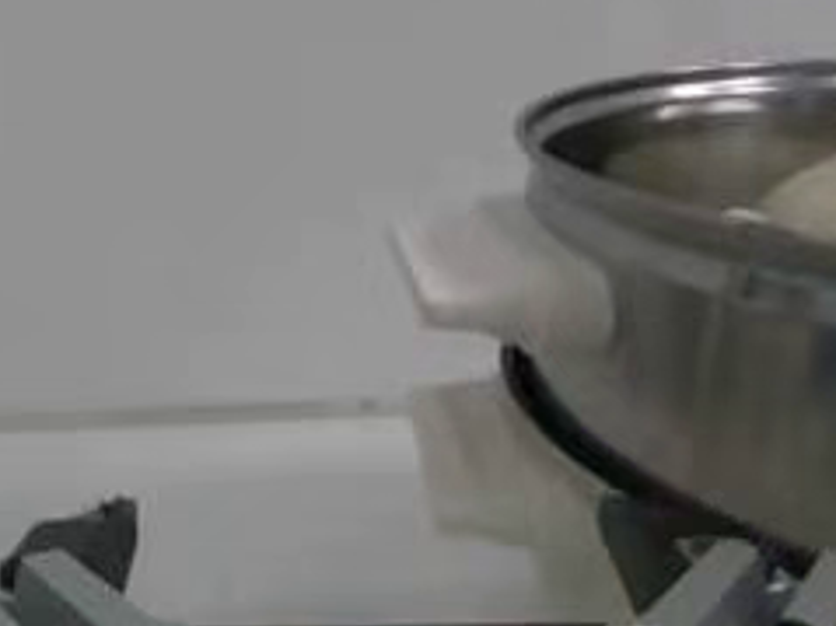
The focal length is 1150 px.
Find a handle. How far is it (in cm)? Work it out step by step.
Position in the image: (505, 285)
Endpoints: (407, 274), (603, 274)
Size in the image = 603 − 407 = 196 px
Physical size ≈ 5.0 cm
Depth = focal length × physical size / size in the image = 1150 × 5.0 / 196 = 29.3 cm
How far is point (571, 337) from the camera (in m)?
0.28
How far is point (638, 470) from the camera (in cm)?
27.2
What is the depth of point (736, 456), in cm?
24.5
